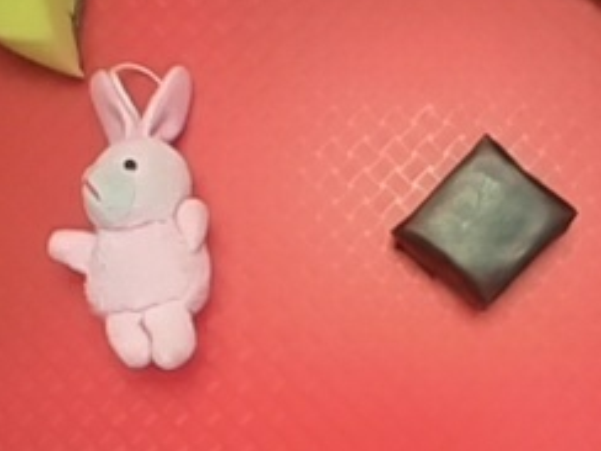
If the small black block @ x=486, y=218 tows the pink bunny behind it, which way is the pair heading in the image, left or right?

Right.

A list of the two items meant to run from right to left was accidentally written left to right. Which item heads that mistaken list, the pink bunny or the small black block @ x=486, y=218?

The pink bunny.

